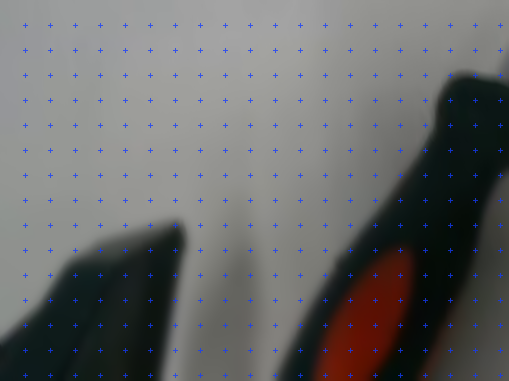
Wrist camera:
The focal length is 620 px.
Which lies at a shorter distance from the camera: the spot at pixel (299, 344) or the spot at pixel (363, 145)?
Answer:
spot at pixel (299, 344)
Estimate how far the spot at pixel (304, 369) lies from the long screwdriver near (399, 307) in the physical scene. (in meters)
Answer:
0.020
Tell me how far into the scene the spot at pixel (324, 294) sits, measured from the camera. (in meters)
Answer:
0.113
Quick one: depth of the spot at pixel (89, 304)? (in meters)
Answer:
0.071
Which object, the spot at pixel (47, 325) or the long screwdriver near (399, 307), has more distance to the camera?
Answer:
long screwdriver near (399, 307)
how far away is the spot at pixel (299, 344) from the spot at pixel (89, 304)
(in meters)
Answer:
0.049
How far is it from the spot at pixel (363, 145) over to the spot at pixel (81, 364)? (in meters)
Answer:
0.090
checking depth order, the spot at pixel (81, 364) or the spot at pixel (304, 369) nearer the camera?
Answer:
spot at pixel (81, 364)
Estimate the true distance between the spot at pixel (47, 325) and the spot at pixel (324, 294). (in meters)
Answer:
0.057
